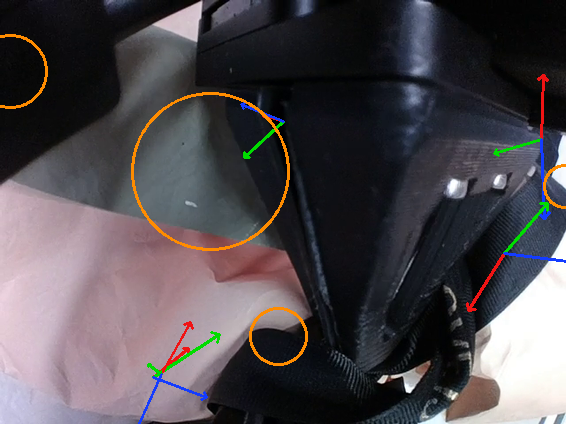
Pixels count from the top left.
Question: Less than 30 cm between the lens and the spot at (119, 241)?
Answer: Yes

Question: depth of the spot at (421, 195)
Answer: 3.7 cm

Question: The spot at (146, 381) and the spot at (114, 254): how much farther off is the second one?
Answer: 2.3 cm

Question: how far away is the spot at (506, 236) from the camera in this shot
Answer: 7.3 cm

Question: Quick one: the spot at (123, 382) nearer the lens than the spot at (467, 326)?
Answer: No

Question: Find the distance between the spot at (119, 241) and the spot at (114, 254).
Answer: 0.6 cm

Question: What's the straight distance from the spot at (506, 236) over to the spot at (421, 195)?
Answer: 5.9 cm

